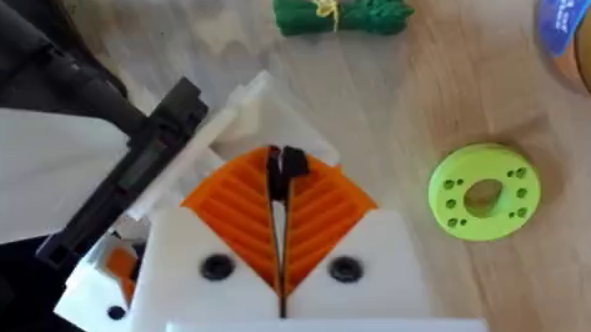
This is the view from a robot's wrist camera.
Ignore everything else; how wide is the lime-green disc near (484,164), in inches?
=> The lime-green disc near (484,164): about 3.6 in.
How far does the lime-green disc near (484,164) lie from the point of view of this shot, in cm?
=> 38.2 cm.
